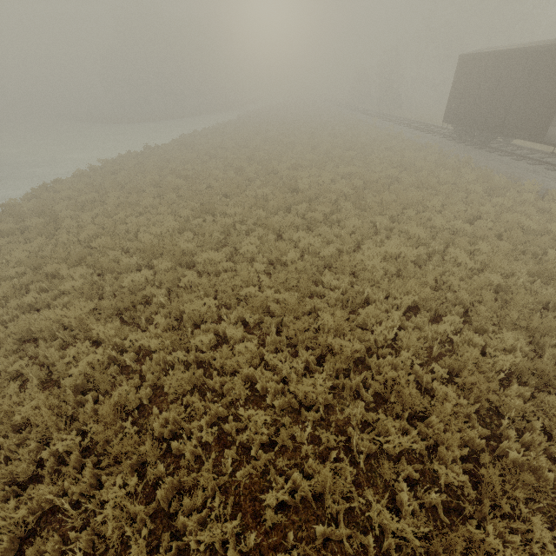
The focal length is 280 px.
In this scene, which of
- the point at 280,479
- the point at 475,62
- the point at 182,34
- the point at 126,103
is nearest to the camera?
the point at 280,479

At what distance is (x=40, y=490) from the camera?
3959 mm

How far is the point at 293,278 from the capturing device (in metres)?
7.52

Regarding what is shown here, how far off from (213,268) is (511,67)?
1797cm

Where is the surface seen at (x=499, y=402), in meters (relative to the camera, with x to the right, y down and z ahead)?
(3.76, 2.12, 4.73)

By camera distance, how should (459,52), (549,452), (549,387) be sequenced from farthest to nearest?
1. (459,52)
2. (549,387)
3. (549,452)

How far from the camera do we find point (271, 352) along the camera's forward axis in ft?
19.6

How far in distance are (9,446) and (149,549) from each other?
2799 mm

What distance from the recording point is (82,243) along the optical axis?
413 inches

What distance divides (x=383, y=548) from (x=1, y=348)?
802 centimetres

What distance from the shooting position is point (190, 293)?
7.86 metres

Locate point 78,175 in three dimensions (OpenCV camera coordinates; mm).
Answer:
(-13100, -6764, 18266)

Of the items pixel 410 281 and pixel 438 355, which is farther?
pixel 410 281

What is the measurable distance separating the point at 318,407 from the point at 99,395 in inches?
160

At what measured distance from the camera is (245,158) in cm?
1931

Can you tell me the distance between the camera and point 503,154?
15.8 metres

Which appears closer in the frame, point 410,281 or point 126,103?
point 410,281

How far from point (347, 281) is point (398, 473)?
4.39 meters

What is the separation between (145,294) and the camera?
7840mm

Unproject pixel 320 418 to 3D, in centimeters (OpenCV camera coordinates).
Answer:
(74, 247, 489)

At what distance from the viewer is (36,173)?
21.1 metres

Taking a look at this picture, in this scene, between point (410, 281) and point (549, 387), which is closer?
point (549, 387)

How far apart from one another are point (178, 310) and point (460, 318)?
22.5ft
